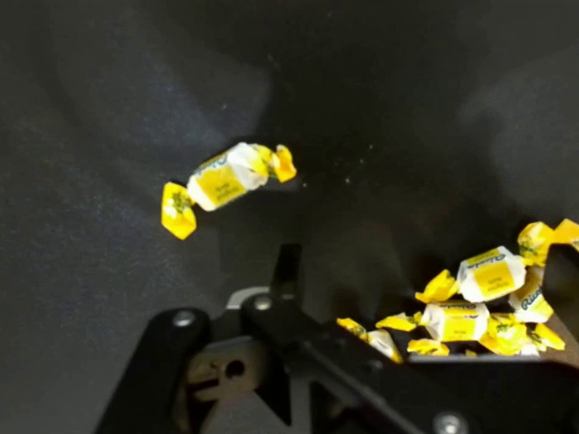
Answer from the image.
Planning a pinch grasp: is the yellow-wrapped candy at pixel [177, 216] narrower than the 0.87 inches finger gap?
yes

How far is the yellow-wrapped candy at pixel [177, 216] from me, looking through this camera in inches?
Approximately 6.2 inches.

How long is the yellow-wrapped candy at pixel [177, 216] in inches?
Looks like 0.8 inches.

